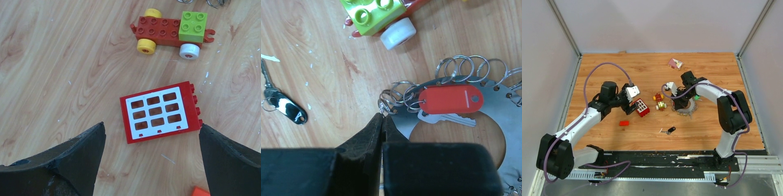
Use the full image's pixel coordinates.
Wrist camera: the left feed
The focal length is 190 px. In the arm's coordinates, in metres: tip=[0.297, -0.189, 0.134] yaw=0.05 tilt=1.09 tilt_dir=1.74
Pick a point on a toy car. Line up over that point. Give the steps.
Toy car: pixel (171, 31)
Where the gripper would land: (168, 132)
Offset right in the image ≈ 0.005 m
Offset up in the image ≈ 0.136 m
Image right, in the arm's axes = (cos(yaw), sin(yaw)) = (cos(0.05), sin(0.05)) = (0.999, 0.050)
Image up, in the arm's axes = (-sin(yaw), cos(yaw)) = (-0.050, 0.999)
Move = offset right * image right + offset up * image up = 0.005 * (0.999, 0.050) + 0.136 * (-0.050, 0.999) = (-0.002, 0.136) m
Goal = tip + move = (0.297, -0.189) + (-0.002, 0.136) = (0.295, -0.053) m
Length of the move = sqrt((-0.002)^2 + 0.136^2) = 0.136 m
Lined up before the move (within 0.02 m)? 0.136 >= 0.02, so no
